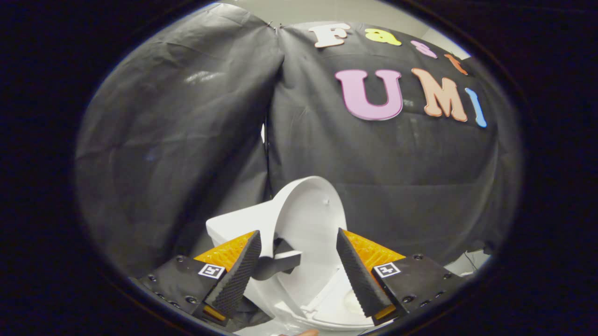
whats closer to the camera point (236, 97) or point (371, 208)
point (236, 97)
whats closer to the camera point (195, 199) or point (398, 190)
point (195, 199)
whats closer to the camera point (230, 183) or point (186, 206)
point (186, 206)
